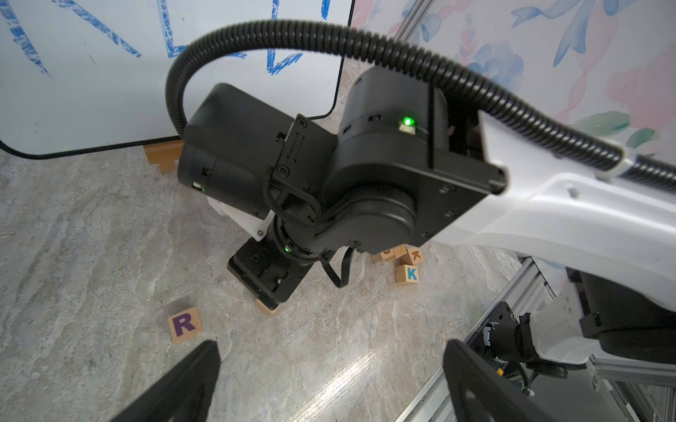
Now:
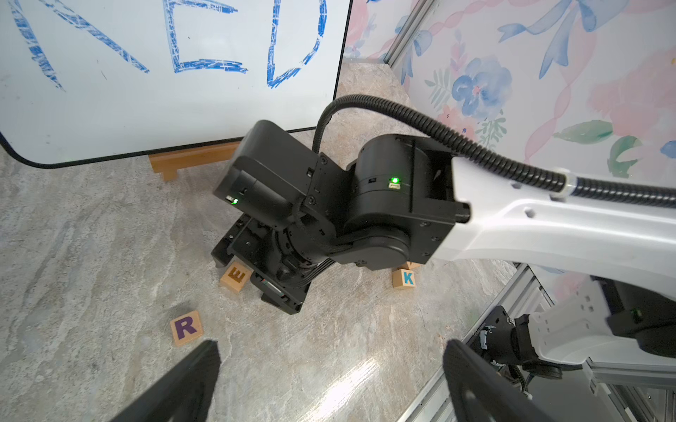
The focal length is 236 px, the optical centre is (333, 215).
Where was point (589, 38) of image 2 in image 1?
[609, 23]
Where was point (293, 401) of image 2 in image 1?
[294, 398]
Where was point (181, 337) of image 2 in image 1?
[179, 334]
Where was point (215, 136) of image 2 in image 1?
hidden
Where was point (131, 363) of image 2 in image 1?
[129, 360]
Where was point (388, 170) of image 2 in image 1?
moved
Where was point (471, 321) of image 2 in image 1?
[475, 317]
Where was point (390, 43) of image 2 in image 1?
[397, 27]
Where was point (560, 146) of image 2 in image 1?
hidden
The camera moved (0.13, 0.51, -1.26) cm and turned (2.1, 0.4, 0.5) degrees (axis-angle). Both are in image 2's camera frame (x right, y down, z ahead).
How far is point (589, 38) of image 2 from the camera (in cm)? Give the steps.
Same point in image 1: (609, 23)
Lens distortion: small, but non-square pixels can throw off triangulation
Estimated depth: about 47.3 cm
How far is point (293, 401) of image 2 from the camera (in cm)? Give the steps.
Same point in image 1: (294, 398)
Lens distortion: small, but non-square pixels can throw off triangulation
Estimated depth: about 32.0 cm
